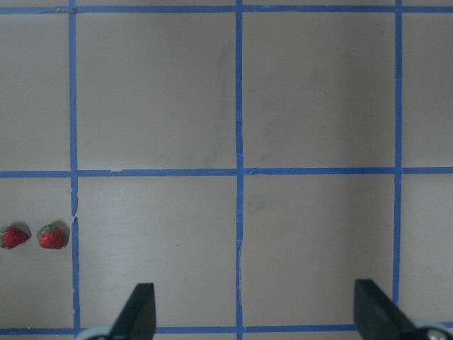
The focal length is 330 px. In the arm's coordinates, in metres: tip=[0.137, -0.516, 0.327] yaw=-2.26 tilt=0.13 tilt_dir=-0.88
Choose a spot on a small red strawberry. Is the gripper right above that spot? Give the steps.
Small red strawberry: pixel (11, 236)
Where the gripper would land: (232, 216)
Error right in the picture ≈ -0.313 m
Error up in the picture ≈ -0.020 m
Picture right, in the arm's axes = (cos(yaw), sin(yaw)) = (cos(-2.26), sin(-2.26)) = (-0.636, -0.772)
Picture up, in the arm's axes = (-sin(yaw), cos(yaw)) = (0.772, -0.636)
Move = error right × picture right + error up × picture up = -0.313 × (-0.636, -0.772) + (-0.020) × (0.772, -0.636) = (0.184, 0.254) m
New position = tip + move = (0.137, -0.516) + (0.184, 0.254) = (0.321, -0.262) m
Length of the move = √(0.184² + 0.254²) = 0.314 m
Lined up (within 0.02 m)? 0.314 ≥ 0.02, so no
